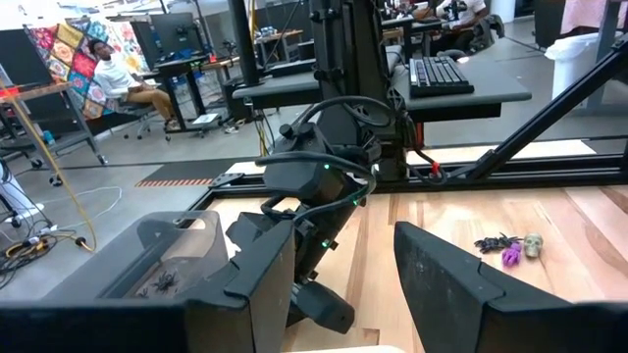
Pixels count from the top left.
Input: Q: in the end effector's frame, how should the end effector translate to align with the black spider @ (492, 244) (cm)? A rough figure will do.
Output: right: 21, down: 16
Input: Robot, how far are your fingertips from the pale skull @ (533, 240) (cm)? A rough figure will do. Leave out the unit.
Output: 37
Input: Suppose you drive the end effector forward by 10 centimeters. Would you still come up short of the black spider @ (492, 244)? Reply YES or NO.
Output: YES
